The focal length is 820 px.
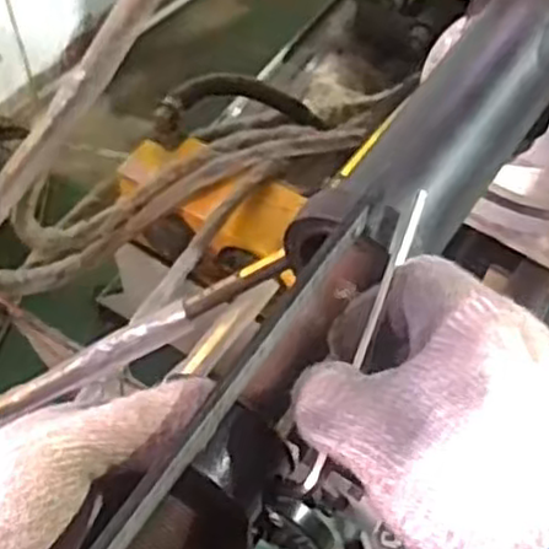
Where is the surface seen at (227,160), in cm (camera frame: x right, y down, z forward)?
(-7.5, -17.5, 138.7)

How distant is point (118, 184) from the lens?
140.9 centimetres

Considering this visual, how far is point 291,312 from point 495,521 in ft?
0.37

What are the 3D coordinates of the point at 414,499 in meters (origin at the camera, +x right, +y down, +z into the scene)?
(0.048, 0.077, 0.272)

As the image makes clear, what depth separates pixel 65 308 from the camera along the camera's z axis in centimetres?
176.0

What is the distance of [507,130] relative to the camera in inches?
17.47

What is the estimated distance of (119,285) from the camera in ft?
5.70

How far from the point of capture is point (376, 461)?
278mm

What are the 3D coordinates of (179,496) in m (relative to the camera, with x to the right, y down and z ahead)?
(-0.037, 0.088, 0.314)

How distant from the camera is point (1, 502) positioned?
268 millimetres

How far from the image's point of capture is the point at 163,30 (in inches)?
90.15

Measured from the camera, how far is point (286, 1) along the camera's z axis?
2.47 m

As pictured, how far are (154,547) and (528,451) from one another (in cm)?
14.6

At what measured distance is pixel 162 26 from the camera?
2287 mm
